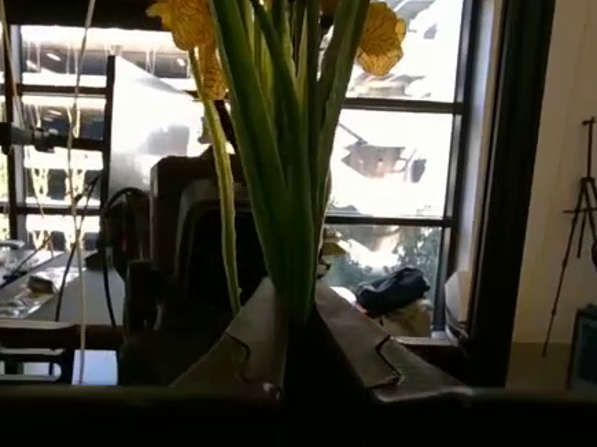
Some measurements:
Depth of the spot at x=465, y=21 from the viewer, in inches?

130.1

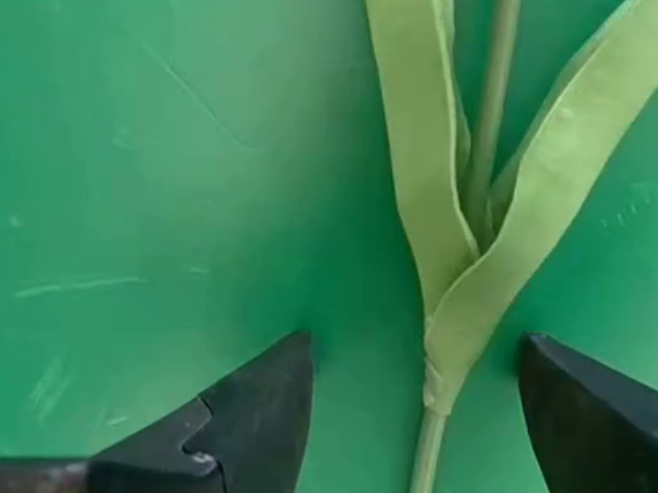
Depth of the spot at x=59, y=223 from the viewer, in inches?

4.4

